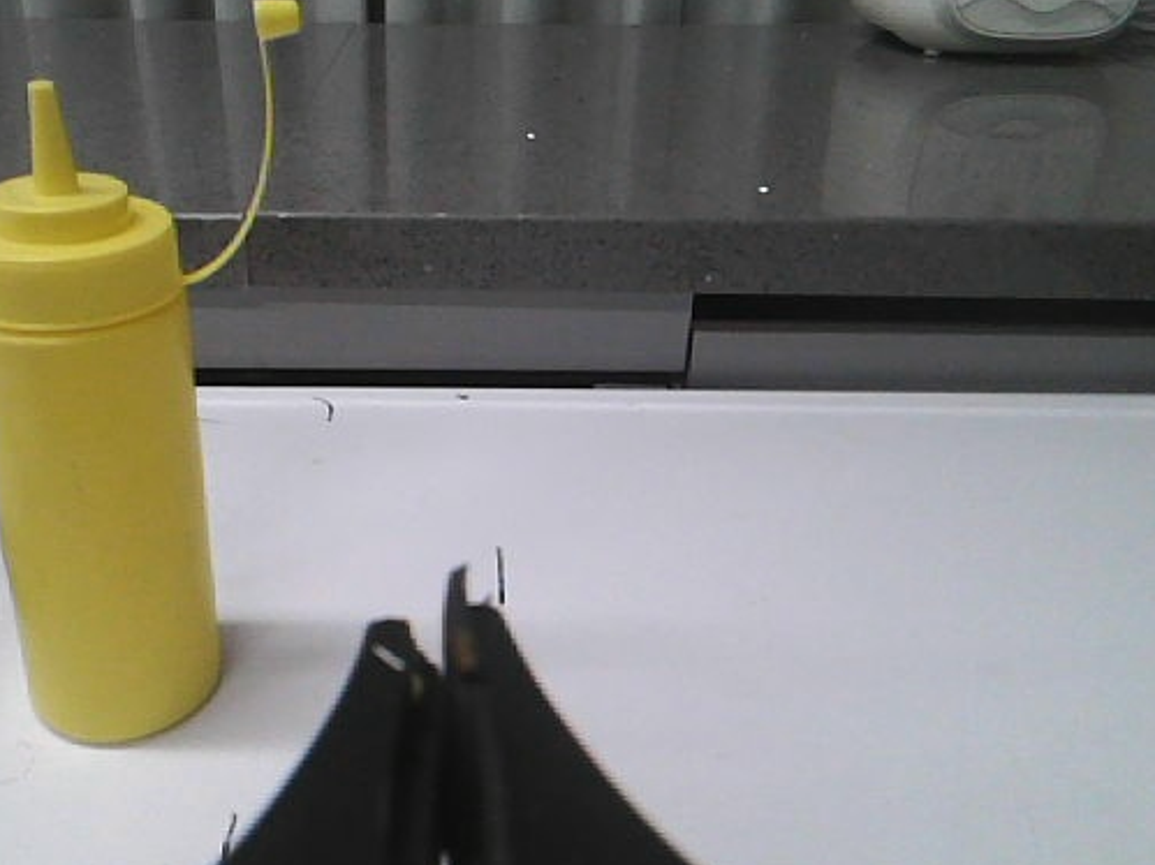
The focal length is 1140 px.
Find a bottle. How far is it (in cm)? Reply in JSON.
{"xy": [70, 283], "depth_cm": 29.8}
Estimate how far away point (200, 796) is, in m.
0.35
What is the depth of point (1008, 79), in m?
0.84
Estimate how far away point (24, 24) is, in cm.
107.8
